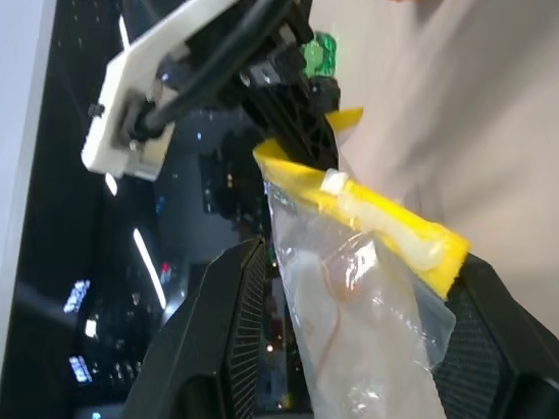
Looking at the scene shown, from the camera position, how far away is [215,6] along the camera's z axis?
0.148m

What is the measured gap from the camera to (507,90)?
186 mm

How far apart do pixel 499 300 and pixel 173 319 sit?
2.22 inches

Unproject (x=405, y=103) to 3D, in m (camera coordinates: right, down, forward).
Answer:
(0.099, -0.083, 0.314)

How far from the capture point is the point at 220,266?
8.1 cm

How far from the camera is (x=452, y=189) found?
9.47 inches

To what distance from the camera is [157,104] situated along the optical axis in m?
0.160

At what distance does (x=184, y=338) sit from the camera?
65 millimetres

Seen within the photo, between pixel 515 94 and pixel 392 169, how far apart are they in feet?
0.538

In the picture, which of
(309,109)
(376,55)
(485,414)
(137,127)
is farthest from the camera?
(376,55)

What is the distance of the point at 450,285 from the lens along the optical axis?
73mm

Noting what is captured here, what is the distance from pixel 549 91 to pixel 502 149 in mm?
37

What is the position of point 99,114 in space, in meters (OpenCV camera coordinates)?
(-0.067, -0.036, 0.155)

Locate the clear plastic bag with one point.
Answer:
[364,327]

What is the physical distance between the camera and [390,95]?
13.69 inches

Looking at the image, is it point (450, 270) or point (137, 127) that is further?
point (137, 127)

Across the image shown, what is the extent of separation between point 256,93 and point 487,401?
14.7cm

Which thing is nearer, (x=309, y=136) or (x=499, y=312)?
(x=499, y=312)
